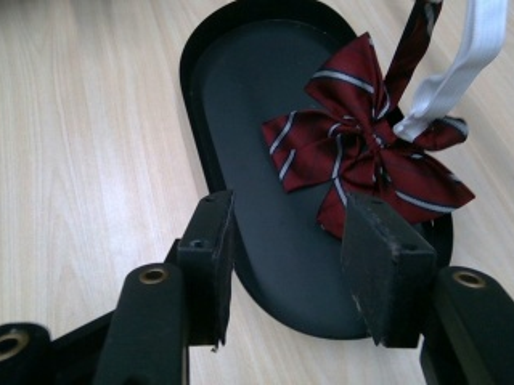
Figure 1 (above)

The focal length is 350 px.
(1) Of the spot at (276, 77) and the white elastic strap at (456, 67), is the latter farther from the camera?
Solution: No.
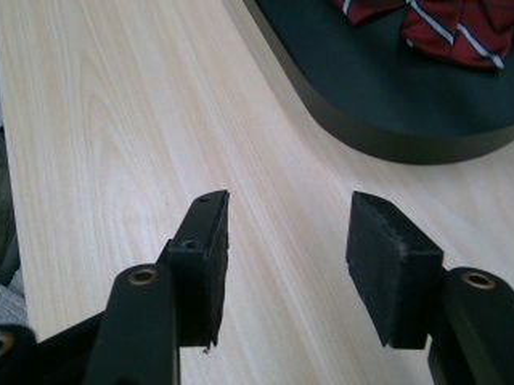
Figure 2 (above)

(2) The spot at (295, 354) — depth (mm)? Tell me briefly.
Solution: Close to 167 millimeters.
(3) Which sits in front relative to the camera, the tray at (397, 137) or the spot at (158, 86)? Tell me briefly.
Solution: The tray at (397, 137), it seems.
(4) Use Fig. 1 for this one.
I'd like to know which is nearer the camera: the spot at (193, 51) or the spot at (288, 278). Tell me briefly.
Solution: Should be the spot at (288, 278).
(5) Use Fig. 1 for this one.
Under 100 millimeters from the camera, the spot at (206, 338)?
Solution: Yes.
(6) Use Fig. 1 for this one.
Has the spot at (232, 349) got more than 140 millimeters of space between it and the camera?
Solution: Yes.
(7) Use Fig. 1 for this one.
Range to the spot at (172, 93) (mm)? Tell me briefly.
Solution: The spot at (172, 93) sits about 321 millimeters away.
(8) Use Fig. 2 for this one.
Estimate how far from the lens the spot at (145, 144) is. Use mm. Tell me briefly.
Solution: It's roughly 225 millimeters from the lens.
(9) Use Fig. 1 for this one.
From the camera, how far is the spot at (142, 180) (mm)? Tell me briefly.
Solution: It's roughly 291 millimeters from the lens.
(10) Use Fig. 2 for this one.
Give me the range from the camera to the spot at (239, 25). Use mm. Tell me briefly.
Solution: It's about 251 millimeters away.
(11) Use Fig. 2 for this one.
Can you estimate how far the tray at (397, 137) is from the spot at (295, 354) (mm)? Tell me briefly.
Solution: Roughly 116 millimeters.
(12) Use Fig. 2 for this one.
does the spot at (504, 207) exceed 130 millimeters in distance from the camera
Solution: Yes.
